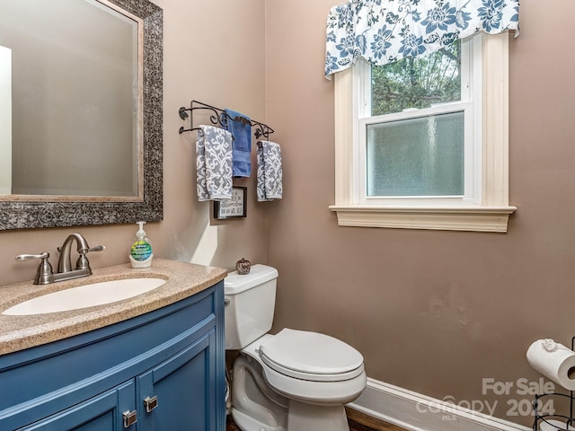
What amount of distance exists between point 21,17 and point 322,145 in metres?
1.37

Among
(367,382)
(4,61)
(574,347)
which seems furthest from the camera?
(367,382)

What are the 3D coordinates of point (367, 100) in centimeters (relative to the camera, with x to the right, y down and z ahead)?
(46, -65, 166)

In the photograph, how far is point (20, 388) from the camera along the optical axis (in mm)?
557

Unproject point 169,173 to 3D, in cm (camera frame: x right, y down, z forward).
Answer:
(-56, -20, 138)

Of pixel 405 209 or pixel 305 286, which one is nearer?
pixel 405 209

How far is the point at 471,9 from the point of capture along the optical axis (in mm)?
1289

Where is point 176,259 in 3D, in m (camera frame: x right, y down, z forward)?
(-0.53, 0.21, 1.41)

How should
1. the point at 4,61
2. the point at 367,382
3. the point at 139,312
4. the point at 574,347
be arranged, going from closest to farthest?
the point at 139,312 < the point at 4,61 < the point at 574,347 < the point at 367,382

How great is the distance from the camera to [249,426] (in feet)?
4.89

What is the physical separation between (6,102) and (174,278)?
2.49ft

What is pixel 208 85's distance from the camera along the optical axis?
5.13 ft

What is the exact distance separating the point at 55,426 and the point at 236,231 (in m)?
1.23

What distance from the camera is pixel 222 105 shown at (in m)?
1.64

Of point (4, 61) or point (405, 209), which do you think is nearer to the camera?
point (4, 61)

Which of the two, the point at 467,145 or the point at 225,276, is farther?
the point at 467,145

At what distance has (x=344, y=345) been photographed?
142 cm

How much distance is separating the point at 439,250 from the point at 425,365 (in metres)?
0.60

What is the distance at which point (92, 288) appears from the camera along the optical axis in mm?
999

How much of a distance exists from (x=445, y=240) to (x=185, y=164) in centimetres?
133

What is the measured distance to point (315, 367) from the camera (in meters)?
1.22

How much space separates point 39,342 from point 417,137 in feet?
5.42

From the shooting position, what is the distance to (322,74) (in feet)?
5.76
